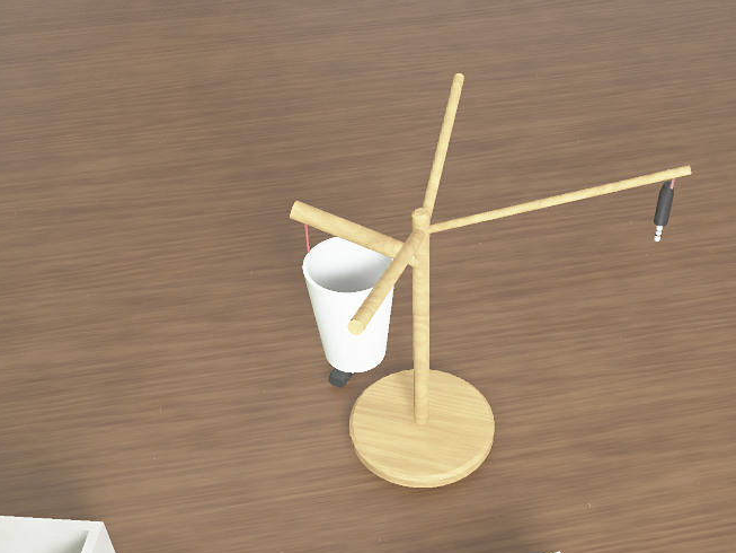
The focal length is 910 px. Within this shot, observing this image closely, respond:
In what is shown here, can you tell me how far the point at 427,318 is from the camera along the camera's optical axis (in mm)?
658

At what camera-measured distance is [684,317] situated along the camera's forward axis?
83.2 cm

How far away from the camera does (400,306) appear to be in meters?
0.859

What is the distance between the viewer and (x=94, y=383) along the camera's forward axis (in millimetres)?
800

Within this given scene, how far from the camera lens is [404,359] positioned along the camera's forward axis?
2.646 feet

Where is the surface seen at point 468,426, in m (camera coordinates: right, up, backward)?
(0.080, -0.119, -0.729)

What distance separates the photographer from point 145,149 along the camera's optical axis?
1.085m

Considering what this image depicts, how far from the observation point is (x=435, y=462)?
27.68 inches

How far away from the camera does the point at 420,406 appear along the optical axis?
28.22 inches

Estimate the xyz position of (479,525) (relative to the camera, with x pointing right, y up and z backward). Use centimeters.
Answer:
(8.2, -18.4, -67.5)

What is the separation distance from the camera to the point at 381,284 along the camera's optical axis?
51.9cm

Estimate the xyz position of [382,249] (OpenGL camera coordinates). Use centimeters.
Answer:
(1.0, 1.8, -62.2)

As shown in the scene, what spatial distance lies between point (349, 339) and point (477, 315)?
22.6 centimetres

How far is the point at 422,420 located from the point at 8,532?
1.023ft
